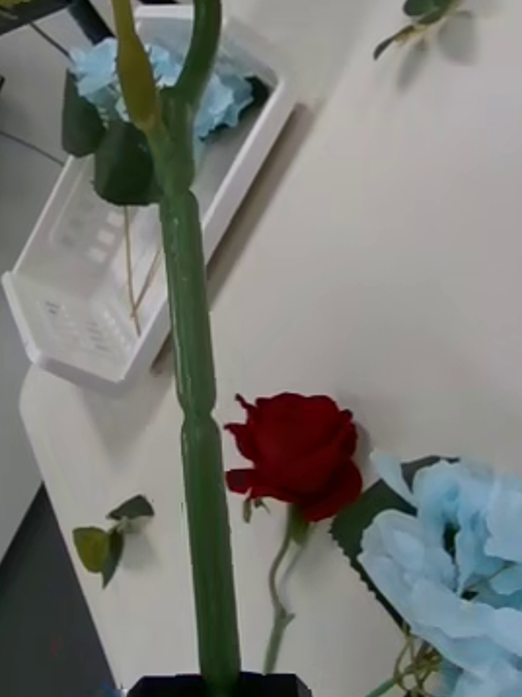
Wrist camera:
### What's nearer the camera in this picture, the surface at (224, 59) or the surface at (324, 485)? Answer in a sentence.
Looking at the surface at (224, 59) and the surface at (324, 485), the camera sits closer to the surface at (324, 485).

### Quick check: how far is the surface at (324, 485) from the surface at (374, 0) in cm? Round it. Answer in a sentence.
As the crow flies, the surface at (324, 485) to the surface at (374, 0) is 45 centimeters.

### Is the surface at (374, 0) more in the foreground than the surface at (20, 135)? Answer yes or no.
Yes.

